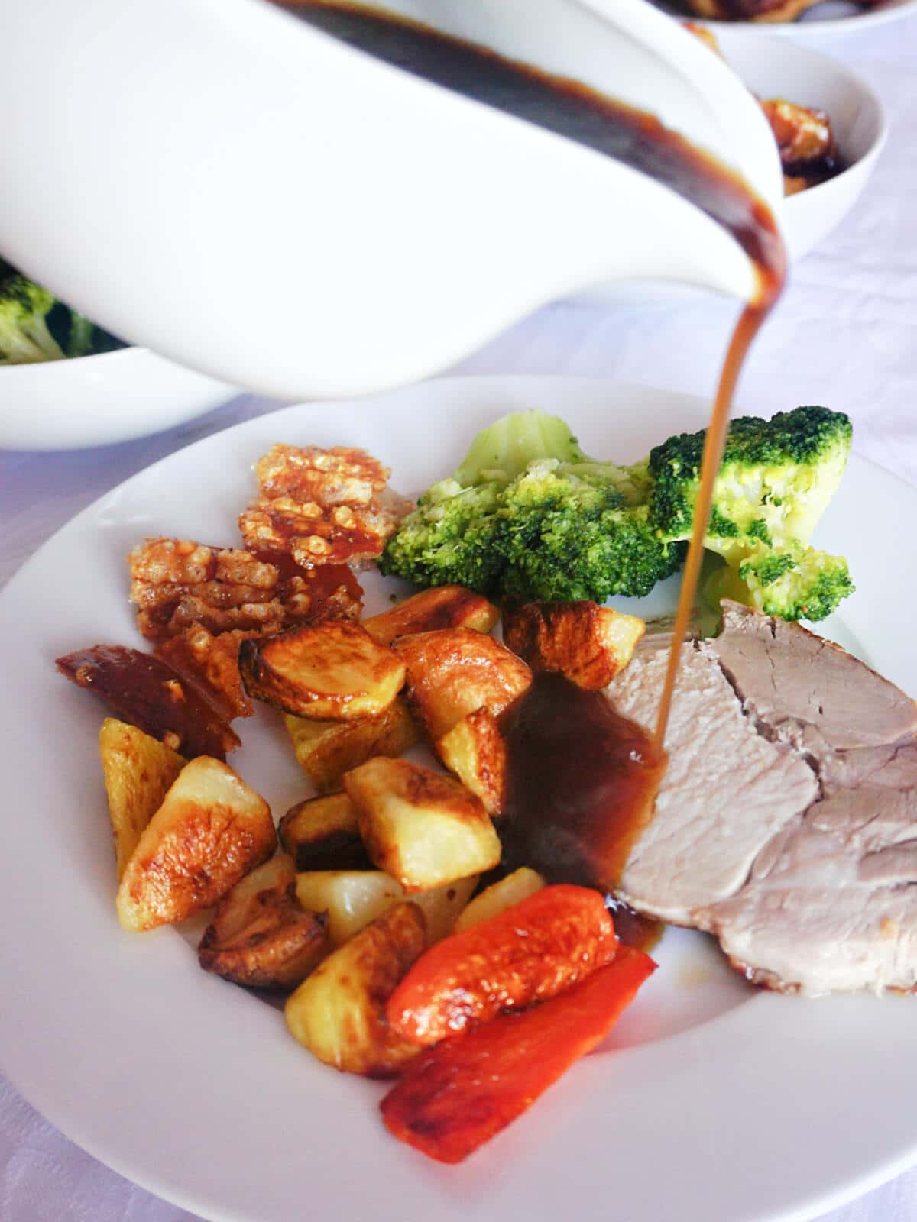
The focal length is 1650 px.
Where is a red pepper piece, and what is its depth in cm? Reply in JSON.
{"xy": [505, 1063], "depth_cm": 35.3}
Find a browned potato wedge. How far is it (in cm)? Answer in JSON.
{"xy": [378, 900], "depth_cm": 38.4}
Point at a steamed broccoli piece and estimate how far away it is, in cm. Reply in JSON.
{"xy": [535, 519], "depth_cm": 47.2}
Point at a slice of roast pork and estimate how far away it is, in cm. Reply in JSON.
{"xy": [703, 787], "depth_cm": 41.4}
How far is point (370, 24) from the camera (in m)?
0.344
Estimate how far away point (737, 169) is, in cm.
33.1
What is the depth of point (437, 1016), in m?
0.356
